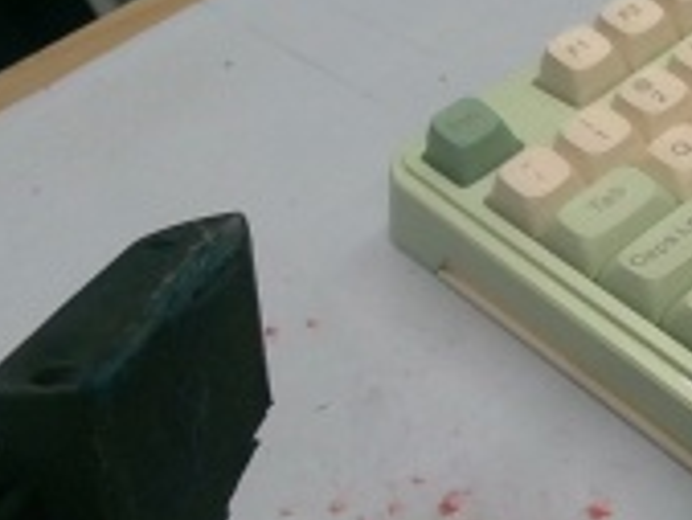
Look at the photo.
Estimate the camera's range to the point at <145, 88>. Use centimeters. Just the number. 39.1
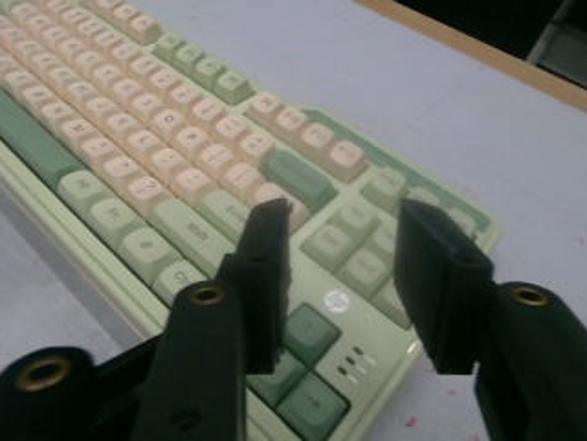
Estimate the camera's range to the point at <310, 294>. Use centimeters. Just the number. 16.4
